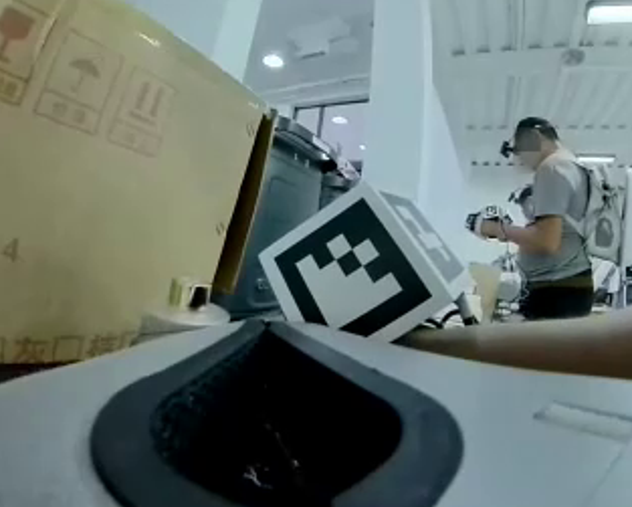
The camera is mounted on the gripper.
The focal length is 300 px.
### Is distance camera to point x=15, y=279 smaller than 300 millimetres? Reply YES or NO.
YES

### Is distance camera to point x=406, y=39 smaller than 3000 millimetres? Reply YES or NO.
YES

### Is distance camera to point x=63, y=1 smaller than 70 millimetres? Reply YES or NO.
NO

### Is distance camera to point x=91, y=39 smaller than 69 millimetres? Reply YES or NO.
NO

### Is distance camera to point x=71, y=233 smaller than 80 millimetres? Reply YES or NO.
NO

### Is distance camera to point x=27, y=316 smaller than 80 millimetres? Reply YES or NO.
NO

